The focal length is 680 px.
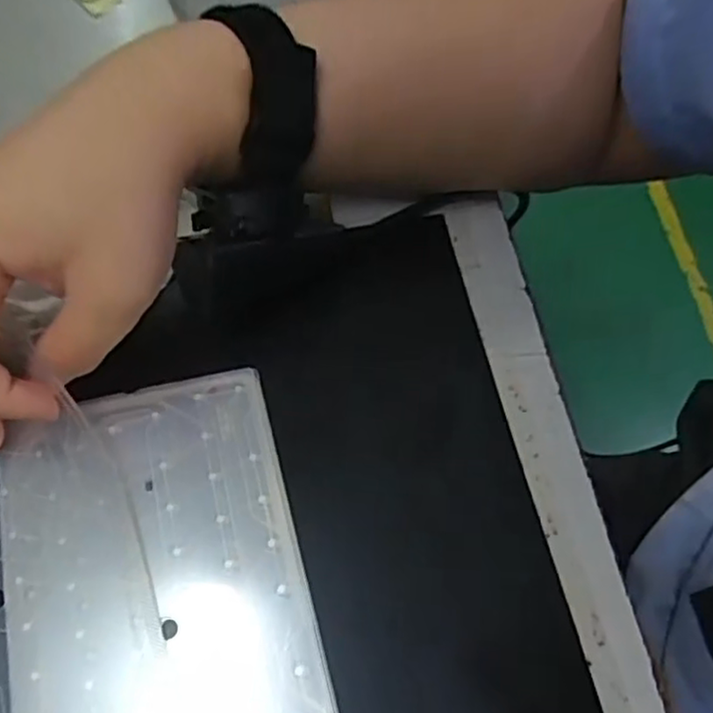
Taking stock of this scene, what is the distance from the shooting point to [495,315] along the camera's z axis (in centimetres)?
32.0

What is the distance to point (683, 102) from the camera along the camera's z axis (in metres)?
0.304

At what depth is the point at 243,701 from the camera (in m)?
0.220

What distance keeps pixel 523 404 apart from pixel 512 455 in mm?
24

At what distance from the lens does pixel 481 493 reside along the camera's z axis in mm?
277

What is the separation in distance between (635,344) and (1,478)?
4.249 feet

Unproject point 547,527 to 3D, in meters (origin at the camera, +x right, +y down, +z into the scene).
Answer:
(0.074, 0.068, 0.267)

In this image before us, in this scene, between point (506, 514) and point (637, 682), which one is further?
point (506, 514)

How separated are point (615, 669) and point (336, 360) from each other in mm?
162

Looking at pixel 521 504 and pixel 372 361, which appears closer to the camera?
pixel 521 504

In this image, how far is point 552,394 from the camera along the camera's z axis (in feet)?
0.980

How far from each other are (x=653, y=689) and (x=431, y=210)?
226mm

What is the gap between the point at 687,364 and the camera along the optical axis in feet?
4.617

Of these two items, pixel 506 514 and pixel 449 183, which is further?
pixel 449 183

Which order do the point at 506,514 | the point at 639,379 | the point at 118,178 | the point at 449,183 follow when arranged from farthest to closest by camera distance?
the point at 639,379, the point at 449,183, the point at 506,514, the point at 118,178

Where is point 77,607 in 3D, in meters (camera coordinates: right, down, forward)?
(-0.104, 0.093, 0.232)

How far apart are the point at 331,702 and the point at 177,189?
189mm

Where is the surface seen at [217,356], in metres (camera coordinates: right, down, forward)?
(-0.059, 0.001, 0.288)

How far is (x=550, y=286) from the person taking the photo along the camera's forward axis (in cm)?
128.5

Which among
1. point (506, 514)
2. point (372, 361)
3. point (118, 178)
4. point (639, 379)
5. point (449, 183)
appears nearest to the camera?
point (118, 178)

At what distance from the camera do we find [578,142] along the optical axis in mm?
334

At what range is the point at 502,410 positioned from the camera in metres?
0.294

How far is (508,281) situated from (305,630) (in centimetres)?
18.3
